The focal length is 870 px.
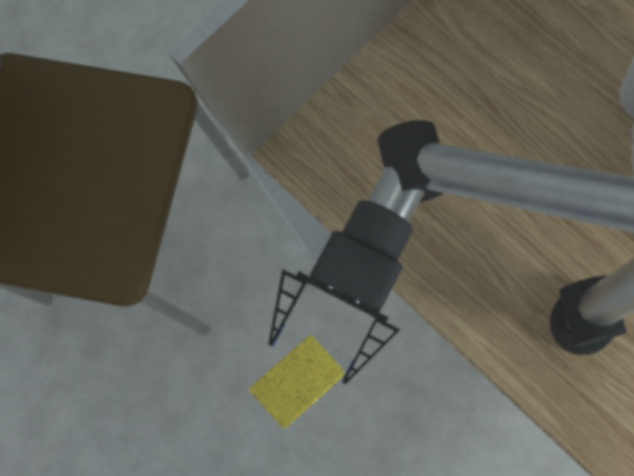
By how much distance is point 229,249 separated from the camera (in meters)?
2.092

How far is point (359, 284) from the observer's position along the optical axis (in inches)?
38.08

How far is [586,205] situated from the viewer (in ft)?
2.729

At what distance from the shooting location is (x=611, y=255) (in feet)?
3.985

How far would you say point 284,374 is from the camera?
94.7 cm

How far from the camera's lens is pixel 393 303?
199.8 cm

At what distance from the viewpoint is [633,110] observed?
1.244m

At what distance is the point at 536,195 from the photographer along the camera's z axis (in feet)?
2.853

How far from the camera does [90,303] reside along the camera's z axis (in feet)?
6.925
